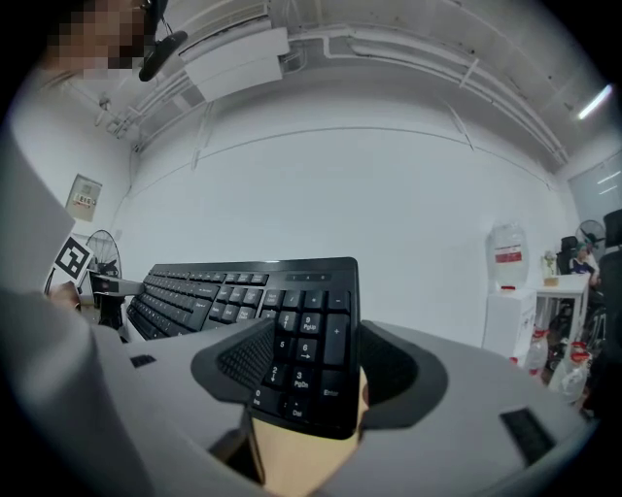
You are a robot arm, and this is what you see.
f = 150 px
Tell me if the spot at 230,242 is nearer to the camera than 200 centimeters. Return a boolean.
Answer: true
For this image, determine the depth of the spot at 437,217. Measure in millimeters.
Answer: 727 millimeters.
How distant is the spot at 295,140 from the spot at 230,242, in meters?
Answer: Best guess: 0.844 meters.
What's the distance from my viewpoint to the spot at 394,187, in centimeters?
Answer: Roughly 78.5 centimeters from the viewpoint.
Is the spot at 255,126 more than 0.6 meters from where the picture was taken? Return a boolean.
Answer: true
